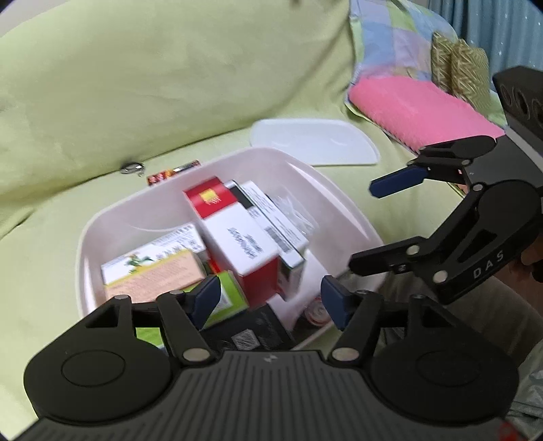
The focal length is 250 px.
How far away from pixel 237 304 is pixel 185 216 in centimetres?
16.0

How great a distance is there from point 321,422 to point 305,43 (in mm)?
689

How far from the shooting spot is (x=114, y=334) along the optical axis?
61mm

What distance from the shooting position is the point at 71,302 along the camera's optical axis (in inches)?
11.95

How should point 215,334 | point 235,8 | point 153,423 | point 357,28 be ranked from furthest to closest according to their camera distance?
point 357,28
point 235,8
point 215,334
point 153,423

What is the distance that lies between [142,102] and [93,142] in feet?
0.469

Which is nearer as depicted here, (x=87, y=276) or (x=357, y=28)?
(x=87, y=276)

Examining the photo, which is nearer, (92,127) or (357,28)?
(92,127)

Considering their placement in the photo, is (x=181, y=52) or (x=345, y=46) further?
(x=345, y=46)

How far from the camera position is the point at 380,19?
0.522m

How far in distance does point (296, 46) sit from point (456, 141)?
50.6 cm

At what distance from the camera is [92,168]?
0.483 meters

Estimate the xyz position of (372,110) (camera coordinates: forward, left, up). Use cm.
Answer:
(61.6, -27.4, 30.9)

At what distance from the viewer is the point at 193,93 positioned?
48.6 cm

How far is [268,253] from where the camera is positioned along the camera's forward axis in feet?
0.761

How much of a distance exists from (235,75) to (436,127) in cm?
49.6

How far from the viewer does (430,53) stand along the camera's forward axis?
68.6cm

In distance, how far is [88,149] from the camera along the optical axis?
44.4 centimetres

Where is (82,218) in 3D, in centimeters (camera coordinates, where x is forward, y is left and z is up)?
(42.4, 39.4, 0.8)

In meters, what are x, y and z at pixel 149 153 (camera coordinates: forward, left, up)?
(0.534, 0.288, 0.162)

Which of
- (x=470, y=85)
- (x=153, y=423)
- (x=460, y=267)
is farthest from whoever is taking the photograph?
(x=470, y=85)

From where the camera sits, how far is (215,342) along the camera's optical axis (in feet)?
0.605

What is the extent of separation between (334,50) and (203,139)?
1.424 feet
